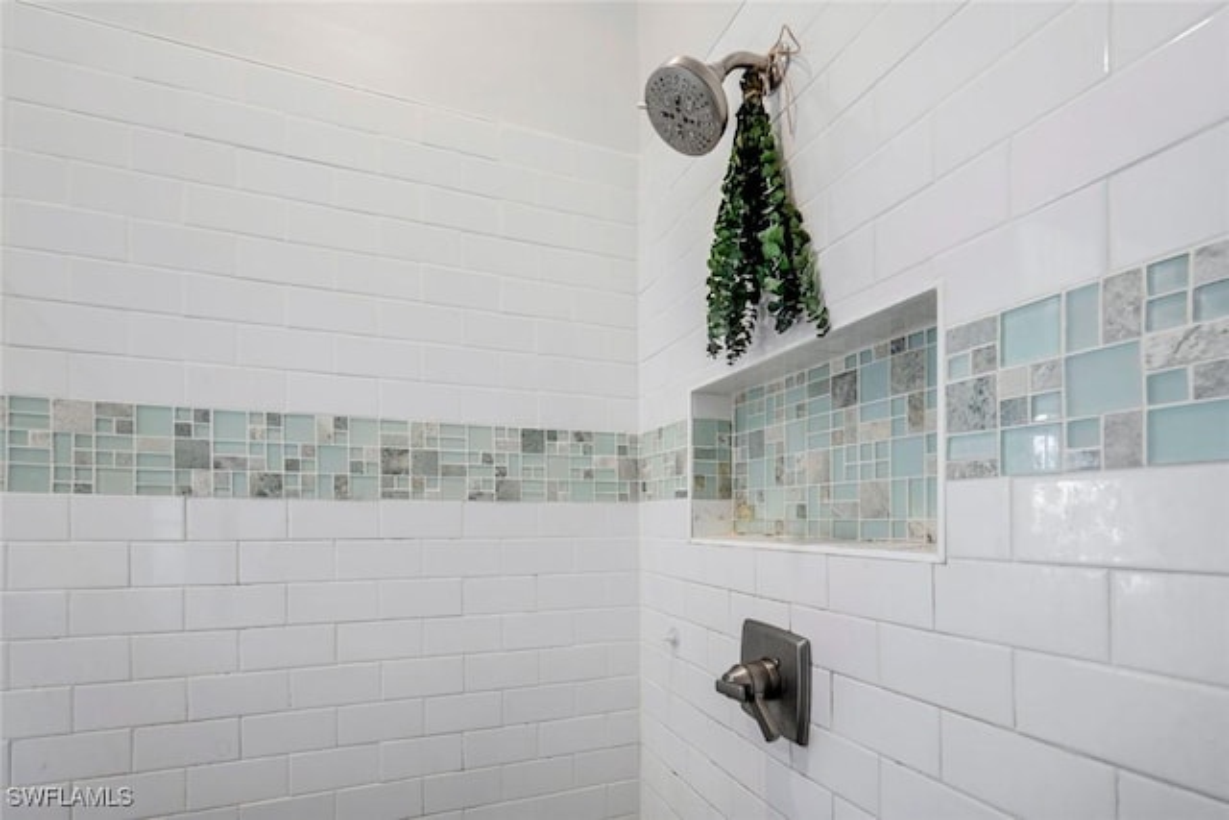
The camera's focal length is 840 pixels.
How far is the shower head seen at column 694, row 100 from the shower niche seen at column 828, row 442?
1.8 ft
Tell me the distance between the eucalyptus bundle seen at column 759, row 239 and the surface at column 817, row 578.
1.6 ft
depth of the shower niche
4.3 ft
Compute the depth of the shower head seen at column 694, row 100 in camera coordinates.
3.9 ft
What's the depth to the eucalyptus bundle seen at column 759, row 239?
4.1 ft
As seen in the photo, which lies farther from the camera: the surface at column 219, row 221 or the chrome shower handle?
the surface at column 219, row 221
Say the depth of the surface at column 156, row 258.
4.7 ft
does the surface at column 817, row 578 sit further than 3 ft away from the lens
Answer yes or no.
yes
